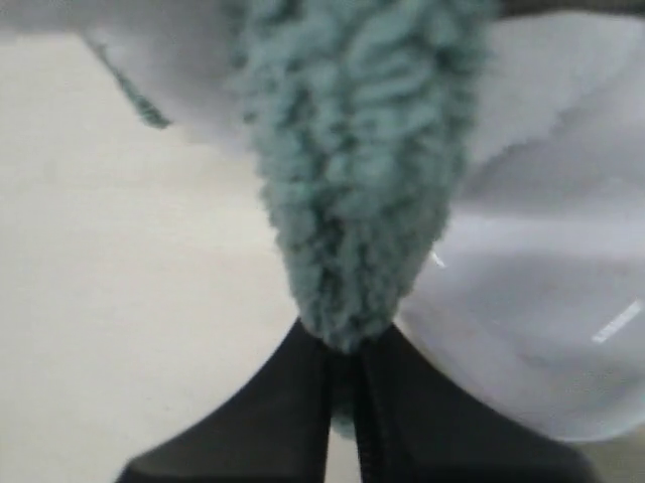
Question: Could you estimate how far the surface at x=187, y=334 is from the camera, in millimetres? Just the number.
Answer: 227

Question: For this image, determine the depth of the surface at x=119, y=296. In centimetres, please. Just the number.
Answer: 25.5

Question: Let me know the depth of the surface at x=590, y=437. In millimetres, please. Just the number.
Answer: 137

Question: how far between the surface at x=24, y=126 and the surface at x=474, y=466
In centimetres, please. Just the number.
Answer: 34.2

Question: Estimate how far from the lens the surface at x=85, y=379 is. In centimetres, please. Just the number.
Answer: 26.9

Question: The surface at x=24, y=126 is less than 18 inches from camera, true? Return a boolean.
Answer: true

